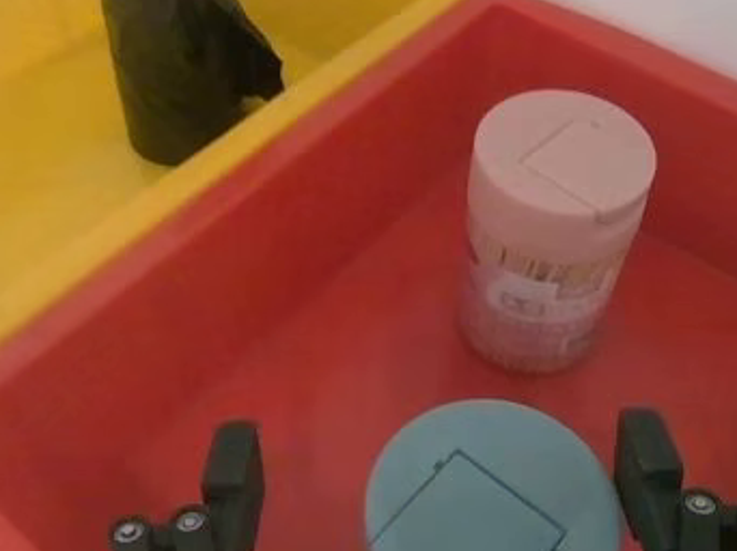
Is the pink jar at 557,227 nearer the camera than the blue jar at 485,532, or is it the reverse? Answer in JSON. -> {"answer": "blue jar"}
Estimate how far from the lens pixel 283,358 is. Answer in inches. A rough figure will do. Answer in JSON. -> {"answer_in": 11}
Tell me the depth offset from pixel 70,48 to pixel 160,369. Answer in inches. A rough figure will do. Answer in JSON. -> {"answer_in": -5}
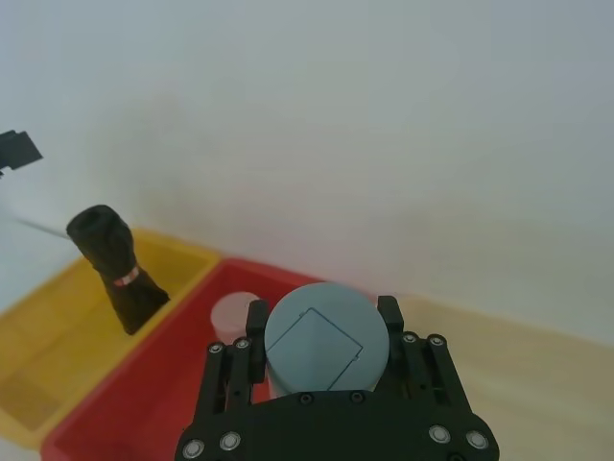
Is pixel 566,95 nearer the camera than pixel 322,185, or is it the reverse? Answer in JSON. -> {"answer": "pixel 566,95"}
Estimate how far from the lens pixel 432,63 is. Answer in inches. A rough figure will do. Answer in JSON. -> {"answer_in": 10}
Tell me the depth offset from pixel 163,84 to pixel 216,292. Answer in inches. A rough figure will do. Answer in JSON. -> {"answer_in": 3}
